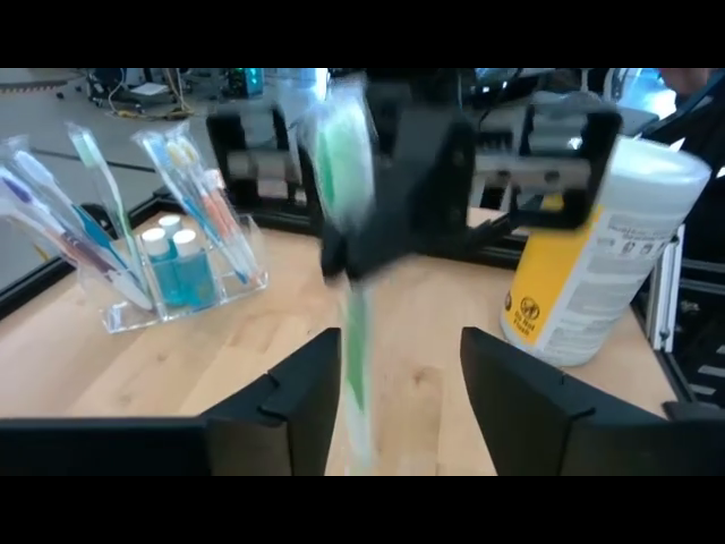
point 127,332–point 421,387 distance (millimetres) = 324
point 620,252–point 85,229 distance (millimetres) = 491
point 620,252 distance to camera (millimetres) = 299
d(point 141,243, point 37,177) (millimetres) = 98
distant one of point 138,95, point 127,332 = point 138,95
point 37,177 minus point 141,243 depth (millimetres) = -60
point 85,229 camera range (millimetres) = 360
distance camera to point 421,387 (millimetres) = 364
